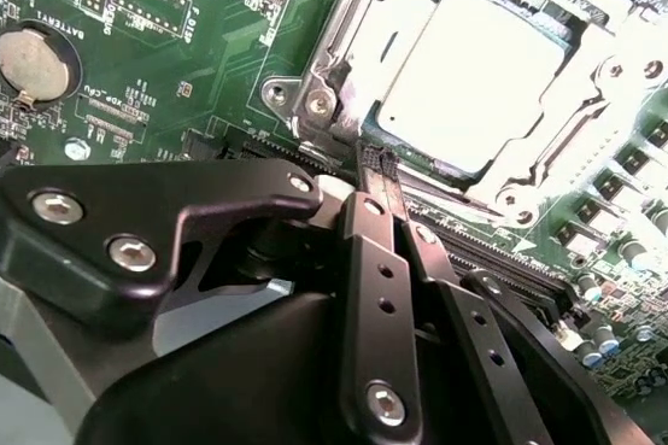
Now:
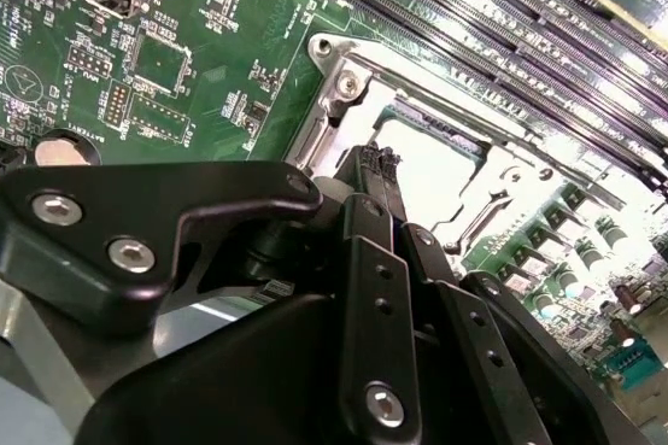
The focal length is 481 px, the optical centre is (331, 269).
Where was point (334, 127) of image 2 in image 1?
[380, 0]
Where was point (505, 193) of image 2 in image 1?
[599, 97]
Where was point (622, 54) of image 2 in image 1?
out of view
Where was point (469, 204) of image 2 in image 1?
[551, 112]
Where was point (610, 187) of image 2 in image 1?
out of view
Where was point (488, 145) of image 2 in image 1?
[583, 24]
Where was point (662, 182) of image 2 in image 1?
out of view
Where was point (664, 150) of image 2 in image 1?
out of view
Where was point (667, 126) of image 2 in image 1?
out of view
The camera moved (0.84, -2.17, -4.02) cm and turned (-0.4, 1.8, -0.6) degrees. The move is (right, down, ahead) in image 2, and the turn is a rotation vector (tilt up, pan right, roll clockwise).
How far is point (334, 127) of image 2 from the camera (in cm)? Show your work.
Match in image 1: (380, 0)
Lens distortion: small
With the camera's turn undone = (380, 0) rotated by (0.4, -1.8, 0.6) degrees = (368, -3)
Parallax in y = -3 - 127 = -130 px
Pixels from centre = -3 - 269 = -272 px
Depth = (focal length × move down - pixels from centre × move ahead) / parallax = (481 × (-2.17) - (-272) × (-4.02)) / (-130) = (-1043.77 - 1093.44) / (-130) = -2137.21 / (-130) = 16.4 cm
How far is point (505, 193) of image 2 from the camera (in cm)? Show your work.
Match in image 1: (599, 97)
Lens distortion: small
With the camera's turn undone = (599, 97) rotated by (0.4, -1.8, 0.6) degrees = (582, 99)
Parallax in y = 99 - 193 = -94 px
Pixels from centre = 99 - 269 = -170 px
Depth = (focal length × move down - pixels from centre × move ahead) / parallax = (481 × (-2.17) - (-170) × (-4.02)) / (-94) = (-1043.77 - 683.4) / (-94) = -1727.17 / (-94) = 18.4 cm
